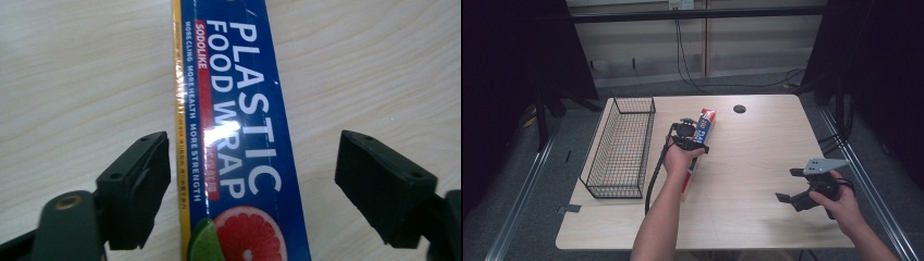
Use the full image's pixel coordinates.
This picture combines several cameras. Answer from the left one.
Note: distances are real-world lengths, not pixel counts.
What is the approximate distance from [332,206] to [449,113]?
127 mm

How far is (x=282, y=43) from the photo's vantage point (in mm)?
184

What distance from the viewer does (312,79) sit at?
177 mm

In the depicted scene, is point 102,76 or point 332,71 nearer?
point 102,76

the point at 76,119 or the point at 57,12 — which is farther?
the point at 57,12

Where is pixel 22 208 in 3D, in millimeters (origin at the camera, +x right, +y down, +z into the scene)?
(-114, 42, 128)

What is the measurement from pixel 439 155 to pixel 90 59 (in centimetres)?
25.7

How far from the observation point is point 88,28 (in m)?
0.167

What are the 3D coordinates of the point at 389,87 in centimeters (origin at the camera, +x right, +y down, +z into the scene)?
(12.4, -3.4, 18.3)

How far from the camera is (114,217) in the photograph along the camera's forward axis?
0.067m

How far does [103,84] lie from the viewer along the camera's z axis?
0.511ft

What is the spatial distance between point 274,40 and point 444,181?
0.157 metres

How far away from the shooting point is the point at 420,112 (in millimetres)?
179

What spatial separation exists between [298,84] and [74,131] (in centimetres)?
15.3

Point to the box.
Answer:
[239, 135]

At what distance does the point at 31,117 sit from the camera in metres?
0.143

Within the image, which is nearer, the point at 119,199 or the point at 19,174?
the point at 119,199

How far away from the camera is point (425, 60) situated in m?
0.196
